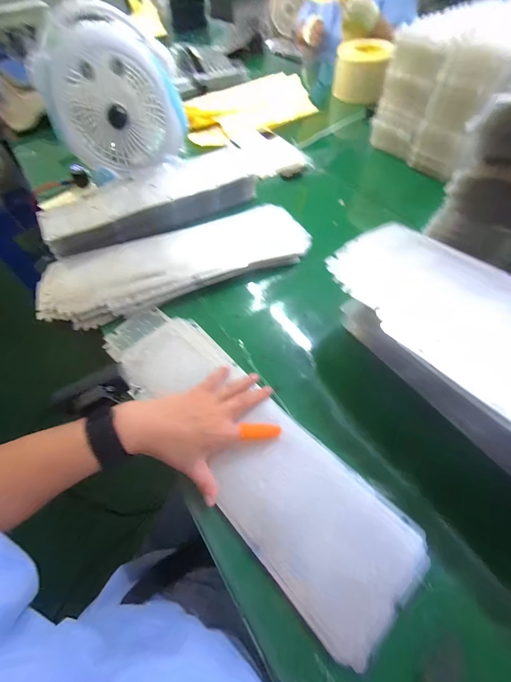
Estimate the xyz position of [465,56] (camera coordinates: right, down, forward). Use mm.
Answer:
(370, -501, 491)

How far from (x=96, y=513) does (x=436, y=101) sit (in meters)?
0.954

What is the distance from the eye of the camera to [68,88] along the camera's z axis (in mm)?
568

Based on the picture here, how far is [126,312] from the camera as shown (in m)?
0.457

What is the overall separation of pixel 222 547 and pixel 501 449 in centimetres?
33.6

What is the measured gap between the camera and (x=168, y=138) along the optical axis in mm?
647

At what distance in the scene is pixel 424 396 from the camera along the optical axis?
1.232 feet

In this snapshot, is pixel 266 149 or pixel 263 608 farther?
pixel 266 149

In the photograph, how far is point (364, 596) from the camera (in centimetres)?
26.3

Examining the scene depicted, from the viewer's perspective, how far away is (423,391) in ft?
1.230

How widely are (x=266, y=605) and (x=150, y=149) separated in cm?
83.9

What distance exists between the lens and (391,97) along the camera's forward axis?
0.637 metres

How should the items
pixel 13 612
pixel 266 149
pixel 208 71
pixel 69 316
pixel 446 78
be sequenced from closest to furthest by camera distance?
pixel 13 612 → pixel 69 316 → pixel 446 78 → pixel 266 149 → pixel 208 71

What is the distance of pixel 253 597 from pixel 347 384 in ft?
1.099

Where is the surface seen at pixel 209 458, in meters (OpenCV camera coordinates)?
(-0.054, 0.136, 0.323)

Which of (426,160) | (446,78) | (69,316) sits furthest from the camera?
(426,160)

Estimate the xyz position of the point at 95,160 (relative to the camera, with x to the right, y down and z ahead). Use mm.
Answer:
(-362, -409, 630)

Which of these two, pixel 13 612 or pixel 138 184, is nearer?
pixel 13 612

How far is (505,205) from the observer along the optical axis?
34.5cm

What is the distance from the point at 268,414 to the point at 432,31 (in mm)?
767

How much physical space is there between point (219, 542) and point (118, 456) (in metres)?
0.221

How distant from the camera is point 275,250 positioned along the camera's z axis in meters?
0.551

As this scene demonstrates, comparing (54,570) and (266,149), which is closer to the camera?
(54,570)
